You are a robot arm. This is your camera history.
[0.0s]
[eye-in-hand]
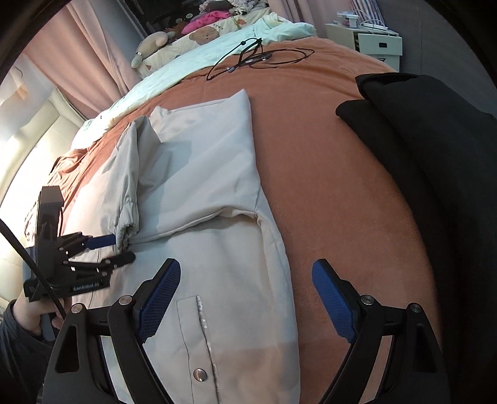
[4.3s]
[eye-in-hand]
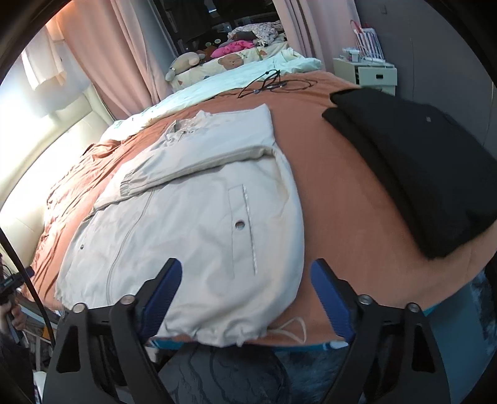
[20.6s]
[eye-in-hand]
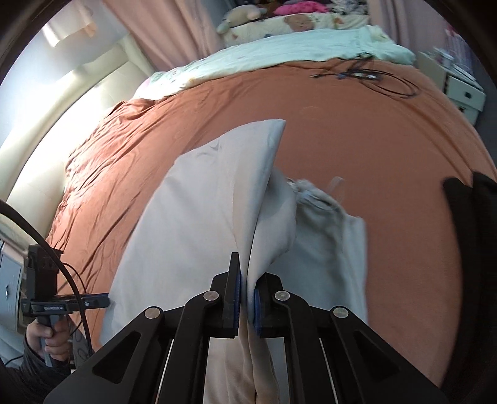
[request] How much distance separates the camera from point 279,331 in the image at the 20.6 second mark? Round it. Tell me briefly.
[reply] 0.07 meters.
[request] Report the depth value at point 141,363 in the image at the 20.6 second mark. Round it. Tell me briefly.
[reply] About 0.04 meters.
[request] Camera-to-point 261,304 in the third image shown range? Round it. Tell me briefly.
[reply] Close to 0.08 meters.
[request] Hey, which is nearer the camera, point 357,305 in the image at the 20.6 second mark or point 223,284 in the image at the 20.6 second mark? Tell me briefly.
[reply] It looks like point 223,284 in the image at the 20.6 second mark is nearer.
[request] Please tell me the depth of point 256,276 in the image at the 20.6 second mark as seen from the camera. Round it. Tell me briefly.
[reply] That's 0.09 meters.
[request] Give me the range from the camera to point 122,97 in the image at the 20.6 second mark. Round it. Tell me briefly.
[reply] Estimated at 0.97 meters.
